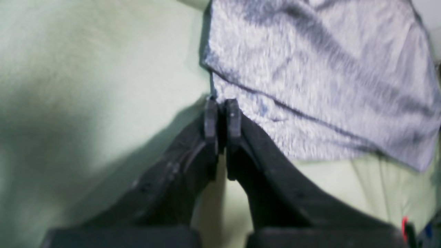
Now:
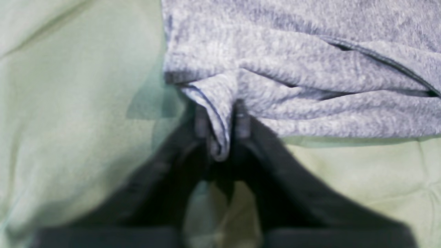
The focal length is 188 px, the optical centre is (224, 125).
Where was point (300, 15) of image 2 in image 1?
out of view
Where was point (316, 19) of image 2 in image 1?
out of view
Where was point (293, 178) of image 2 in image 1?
on the gripper
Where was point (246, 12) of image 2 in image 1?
out of view
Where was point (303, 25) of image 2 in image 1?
out of view
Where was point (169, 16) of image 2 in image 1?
out of view
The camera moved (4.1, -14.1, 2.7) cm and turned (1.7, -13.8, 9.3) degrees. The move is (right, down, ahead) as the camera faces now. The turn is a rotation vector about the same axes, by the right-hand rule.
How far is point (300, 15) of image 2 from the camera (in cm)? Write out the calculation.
Match in image 1: out of view, so can't triangulate
Estimated depth ≈ 14.2 cm
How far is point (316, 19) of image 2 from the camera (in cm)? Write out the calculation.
Match in image 1: out of view, so can't triangulate
Estimated depth ≈ 14.6 cm
